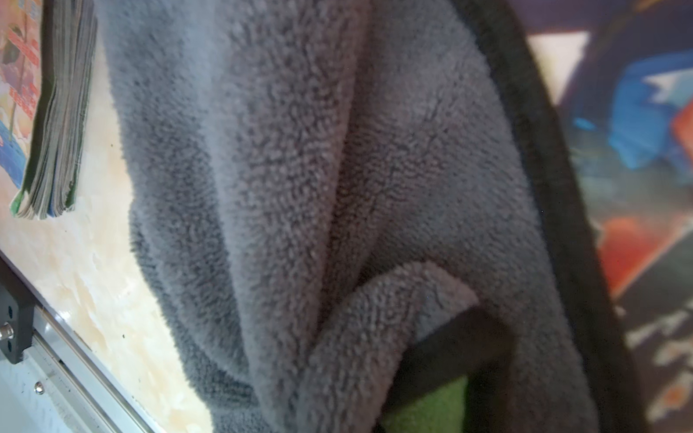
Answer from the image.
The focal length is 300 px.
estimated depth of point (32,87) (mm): 139
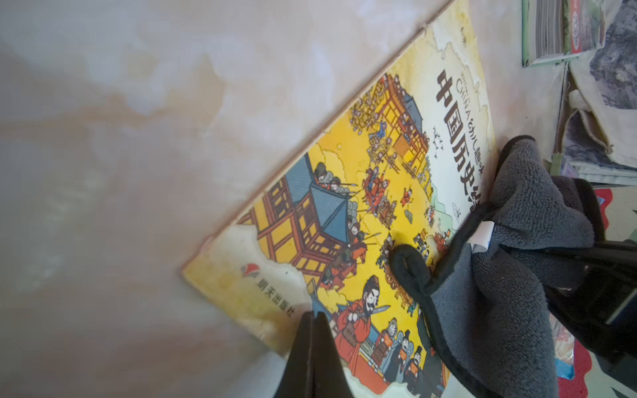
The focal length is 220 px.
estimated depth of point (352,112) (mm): 109
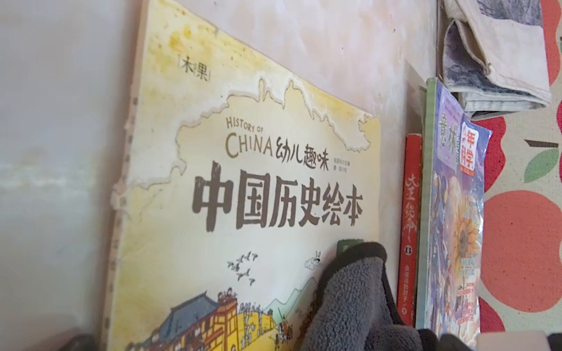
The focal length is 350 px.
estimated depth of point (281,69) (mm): 165
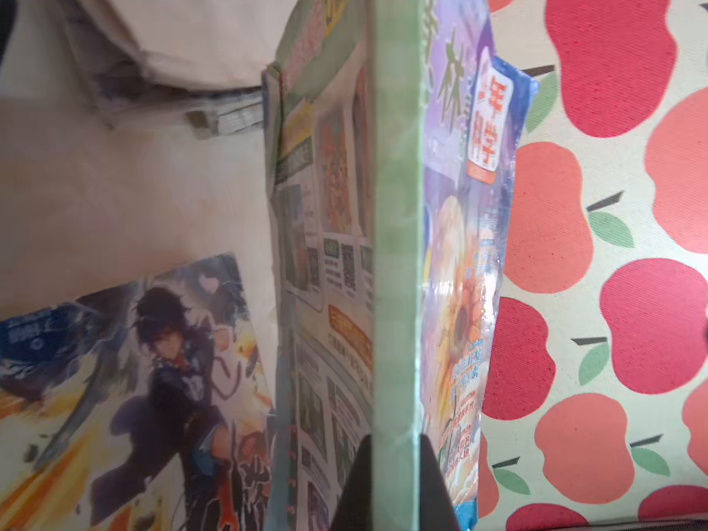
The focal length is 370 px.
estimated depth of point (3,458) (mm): 138
